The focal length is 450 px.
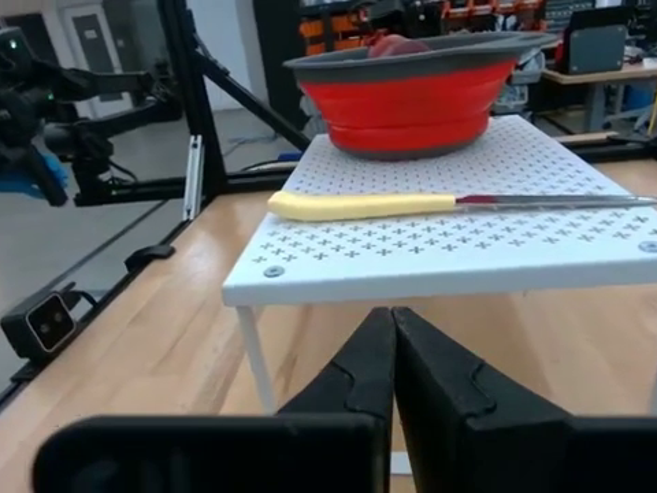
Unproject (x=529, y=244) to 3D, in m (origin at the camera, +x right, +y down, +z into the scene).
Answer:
(0.094, -0.001, 0.202)

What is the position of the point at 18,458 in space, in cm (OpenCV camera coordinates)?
(-21.7, 14.8, 31.3)

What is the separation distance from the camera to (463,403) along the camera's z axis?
0.195ft

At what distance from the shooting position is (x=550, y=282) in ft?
0.61

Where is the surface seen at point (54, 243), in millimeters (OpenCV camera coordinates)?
(-1985, -24, 3264)

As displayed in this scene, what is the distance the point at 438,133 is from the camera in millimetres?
326

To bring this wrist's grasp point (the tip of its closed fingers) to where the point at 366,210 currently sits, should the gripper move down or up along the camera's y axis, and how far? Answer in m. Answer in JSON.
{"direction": "up", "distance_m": 0.040}

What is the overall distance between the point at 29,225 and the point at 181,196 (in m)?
3.58

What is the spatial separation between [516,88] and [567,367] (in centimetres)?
233.0

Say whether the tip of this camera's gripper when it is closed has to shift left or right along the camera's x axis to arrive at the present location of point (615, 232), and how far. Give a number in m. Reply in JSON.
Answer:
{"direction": "right", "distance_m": 0.120}

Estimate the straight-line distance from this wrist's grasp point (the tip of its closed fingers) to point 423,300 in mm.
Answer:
321

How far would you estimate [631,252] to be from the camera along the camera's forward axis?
183 millimetres

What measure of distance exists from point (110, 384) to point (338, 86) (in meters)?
0.30

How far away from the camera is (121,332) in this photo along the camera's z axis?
44.0 centimetres

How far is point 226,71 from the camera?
2.352 feet

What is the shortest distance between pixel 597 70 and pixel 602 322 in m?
2.35

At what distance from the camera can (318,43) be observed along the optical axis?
2995 mm

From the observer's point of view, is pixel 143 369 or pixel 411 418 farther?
pixel 143 369

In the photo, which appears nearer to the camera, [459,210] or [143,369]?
[459,210]

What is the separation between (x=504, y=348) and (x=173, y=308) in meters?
0.33

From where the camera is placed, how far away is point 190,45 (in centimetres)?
70.5

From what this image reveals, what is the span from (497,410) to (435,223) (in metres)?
0.19

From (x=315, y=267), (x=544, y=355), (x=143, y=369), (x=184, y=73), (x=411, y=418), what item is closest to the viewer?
(x=411, y=418)

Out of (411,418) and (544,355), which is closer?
(411,418)

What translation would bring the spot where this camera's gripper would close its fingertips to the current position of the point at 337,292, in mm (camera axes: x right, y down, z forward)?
(-11, 1, 95)

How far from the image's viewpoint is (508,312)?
1.260ft

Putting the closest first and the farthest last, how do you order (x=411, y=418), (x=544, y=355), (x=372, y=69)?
(x=411, y=418), (x=372, y=69), (x=544, y=355)
